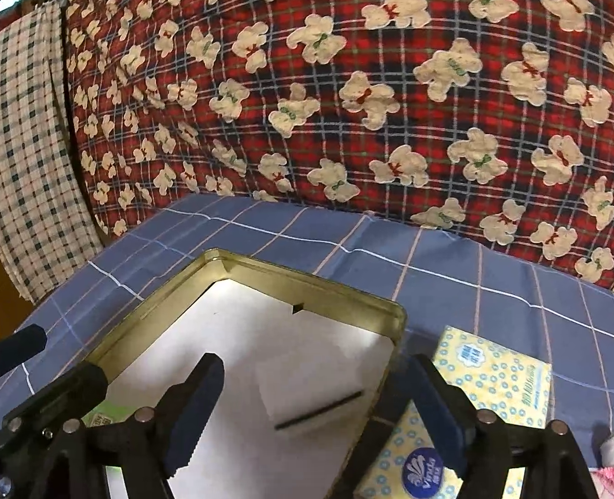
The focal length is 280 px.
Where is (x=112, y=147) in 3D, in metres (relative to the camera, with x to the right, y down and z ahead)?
(-0.513, -0.288, 0.585)

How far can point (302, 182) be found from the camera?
0.418m

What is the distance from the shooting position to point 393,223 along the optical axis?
380 millimetres

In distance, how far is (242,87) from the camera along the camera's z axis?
351 millimetres

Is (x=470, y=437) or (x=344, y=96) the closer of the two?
(x=470, y=437)

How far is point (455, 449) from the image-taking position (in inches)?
2.25

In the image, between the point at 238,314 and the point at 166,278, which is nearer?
the point at 238,314

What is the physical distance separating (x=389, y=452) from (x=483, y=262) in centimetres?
28.1

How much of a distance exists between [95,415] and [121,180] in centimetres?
69.2

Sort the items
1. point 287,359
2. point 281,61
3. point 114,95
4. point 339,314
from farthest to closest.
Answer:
point 114,95 → point 281,61 → point 339,314 → point 287,359

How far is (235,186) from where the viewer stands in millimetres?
507

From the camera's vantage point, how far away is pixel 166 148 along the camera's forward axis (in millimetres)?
531

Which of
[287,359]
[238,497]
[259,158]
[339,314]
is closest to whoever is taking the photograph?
[238,497]

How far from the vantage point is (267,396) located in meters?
0.178

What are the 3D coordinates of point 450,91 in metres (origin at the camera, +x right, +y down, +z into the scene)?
(0.155, -0.181, 0.248)

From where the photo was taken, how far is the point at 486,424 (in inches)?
2.27

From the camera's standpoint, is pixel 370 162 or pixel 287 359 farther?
pixel 370 162

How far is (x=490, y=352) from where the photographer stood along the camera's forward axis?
0.471 ft

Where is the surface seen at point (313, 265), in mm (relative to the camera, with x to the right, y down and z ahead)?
(8, 18, 318)

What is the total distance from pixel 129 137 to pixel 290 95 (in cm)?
48.0

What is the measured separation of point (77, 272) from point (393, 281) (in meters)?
0.469

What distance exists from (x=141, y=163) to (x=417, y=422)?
2.388ft

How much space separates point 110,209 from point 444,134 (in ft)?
2.801
